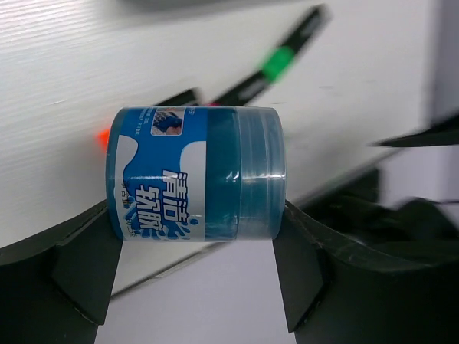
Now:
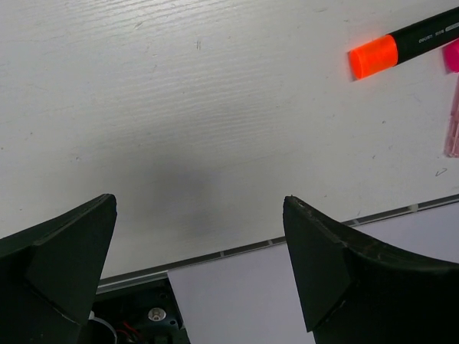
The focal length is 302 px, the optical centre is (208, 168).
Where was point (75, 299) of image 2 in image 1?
on the gripper
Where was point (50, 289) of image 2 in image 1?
on the gripper
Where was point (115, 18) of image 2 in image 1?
out of view
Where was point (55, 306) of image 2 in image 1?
on the gripper
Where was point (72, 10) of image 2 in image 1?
out of view
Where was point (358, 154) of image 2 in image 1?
hidden
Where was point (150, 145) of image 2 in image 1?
out of view
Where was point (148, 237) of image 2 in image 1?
out of view
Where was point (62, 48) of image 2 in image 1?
out of view
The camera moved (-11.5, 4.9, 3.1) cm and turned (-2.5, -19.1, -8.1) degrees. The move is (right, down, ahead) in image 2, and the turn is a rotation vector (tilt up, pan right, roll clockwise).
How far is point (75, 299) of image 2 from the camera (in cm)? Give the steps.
In image 1: it moves with the camera, so can't triangulate
Depth by eye ≈ 10.8 cm
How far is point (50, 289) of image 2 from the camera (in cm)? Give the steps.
In image 1: it moves with the camera, so can't triangulate
Depth by eye ≈ 9.1 cm
